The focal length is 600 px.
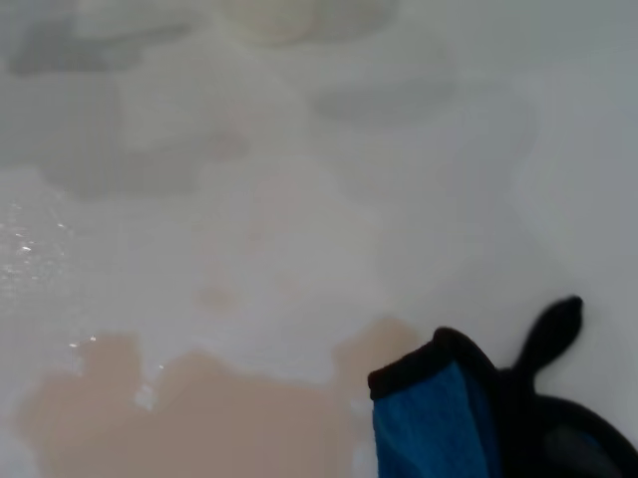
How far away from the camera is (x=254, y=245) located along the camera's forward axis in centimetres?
26.3

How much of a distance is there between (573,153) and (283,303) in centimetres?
15.4

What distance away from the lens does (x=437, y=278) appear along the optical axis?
25.8 centimetres

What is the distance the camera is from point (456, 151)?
28.6 centimetres

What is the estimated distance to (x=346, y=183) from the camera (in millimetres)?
277

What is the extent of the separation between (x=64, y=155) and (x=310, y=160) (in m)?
0.114

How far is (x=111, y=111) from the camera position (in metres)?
0.291

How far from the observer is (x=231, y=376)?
238 mm

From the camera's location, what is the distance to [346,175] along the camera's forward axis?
27.9 centimetres

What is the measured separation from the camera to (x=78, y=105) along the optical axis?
29.3 centimetres

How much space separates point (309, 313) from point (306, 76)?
125 mm

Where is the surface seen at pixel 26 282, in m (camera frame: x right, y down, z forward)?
(-0.123, 0.017, 0.251)

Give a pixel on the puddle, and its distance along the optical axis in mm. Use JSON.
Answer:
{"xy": [200, 418], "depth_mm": 231}

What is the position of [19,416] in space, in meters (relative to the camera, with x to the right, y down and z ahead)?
(-0.114, 0.066, 0.226)

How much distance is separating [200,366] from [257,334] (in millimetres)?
26
